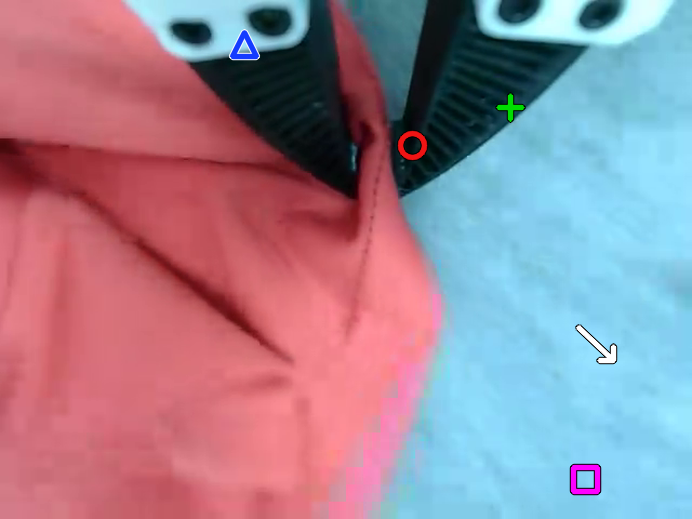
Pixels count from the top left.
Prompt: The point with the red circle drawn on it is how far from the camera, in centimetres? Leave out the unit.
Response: 10.9

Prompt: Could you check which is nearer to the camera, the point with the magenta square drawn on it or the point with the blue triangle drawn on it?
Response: point with the blue triangle drawn on it

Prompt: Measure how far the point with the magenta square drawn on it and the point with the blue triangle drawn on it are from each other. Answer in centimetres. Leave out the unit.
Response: 10.3

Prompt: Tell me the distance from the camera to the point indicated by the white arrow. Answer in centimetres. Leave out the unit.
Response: 10.8

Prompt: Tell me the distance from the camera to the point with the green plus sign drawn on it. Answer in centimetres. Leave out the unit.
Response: 9.5

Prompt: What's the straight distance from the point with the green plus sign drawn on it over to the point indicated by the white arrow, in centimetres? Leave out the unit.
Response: 5.9

